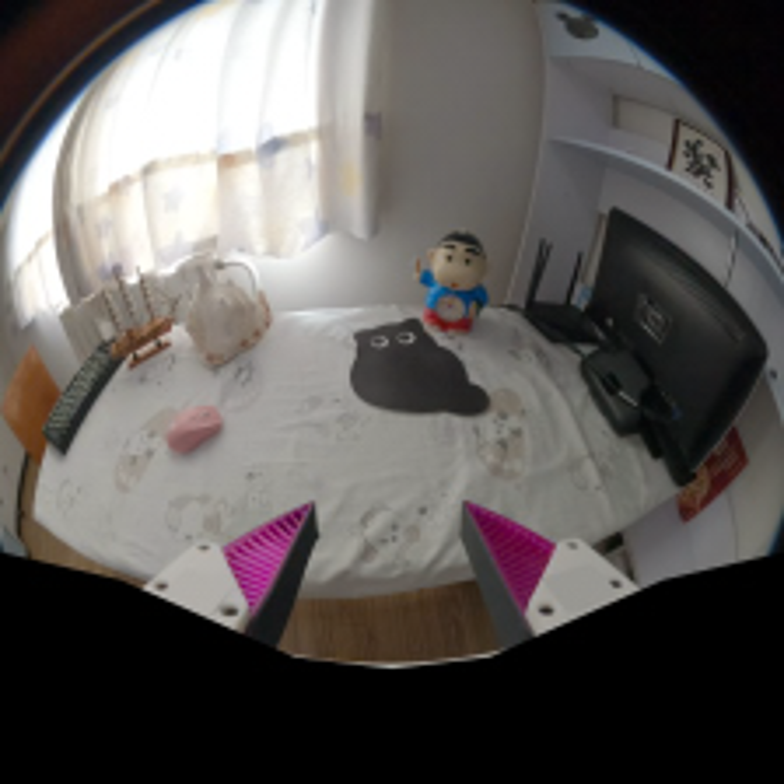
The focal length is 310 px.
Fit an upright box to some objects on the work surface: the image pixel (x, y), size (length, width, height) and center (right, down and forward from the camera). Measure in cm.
pink computer mouse: [190, 428]; [8.7, 7.6, 2.5]; [-30.3, 5.2, 39.9] cm

